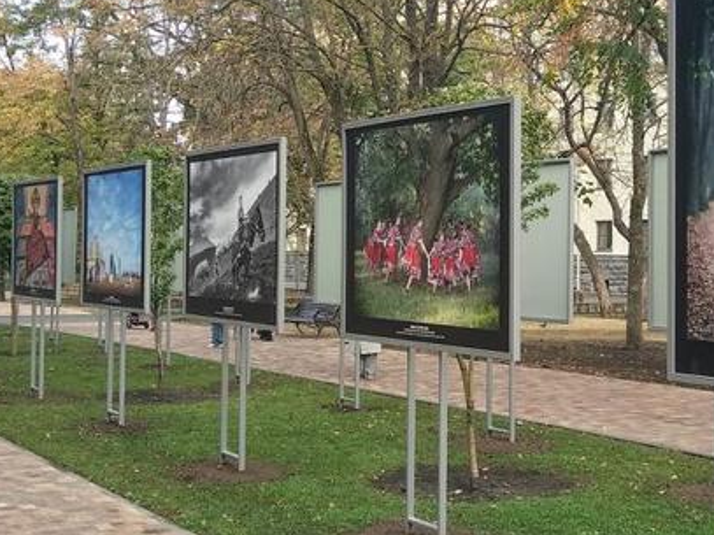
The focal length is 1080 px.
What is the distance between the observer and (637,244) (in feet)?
70.3

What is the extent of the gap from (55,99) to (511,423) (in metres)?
25.3

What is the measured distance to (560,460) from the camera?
9859mm

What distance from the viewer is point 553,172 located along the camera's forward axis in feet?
37.0

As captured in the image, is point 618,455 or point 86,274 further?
point 86,274

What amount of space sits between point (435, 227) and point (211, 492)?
293 cm

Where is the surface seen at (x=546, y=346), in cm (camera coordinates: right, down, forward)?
(391, 163, 2259)

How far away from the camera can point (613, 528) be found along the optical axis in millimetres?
7275

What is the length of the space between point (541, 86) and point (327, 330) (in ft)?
26.7

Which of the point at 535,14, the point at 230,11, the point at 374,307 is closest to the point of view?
the point at 374,307

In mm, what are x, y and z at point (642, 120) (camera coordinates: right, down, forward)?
(5447, -2813, 20735)

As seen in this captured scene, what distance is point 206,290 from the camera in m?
9.47

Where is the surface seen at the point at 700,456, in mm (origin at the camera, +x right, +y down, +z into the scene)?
(3165, 1742, 10130)

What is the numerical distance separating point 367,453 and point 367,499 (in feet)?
6.49

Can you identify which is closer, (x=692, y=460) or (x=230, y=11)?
(x=692, y=460)

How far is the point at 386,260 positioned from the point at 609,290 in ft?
119

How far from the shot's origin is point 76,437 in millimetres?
10883

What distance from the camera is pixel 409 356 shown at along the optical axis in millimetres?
7495

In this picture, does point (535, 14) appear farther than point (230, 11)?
No

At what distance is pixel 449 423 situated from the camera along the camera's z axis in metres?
12.3

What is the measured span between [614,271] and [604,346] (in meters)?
22.9

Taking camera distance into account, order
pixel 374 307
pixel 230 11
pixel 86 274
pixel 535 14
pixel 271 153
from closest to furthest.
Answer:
1. pixel 374 307
2. pixel 271 153
3. pixel 86 274
4. pixel 535 14
5. pixel 230 11

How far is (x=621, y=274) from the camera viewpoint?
4449 centimetres
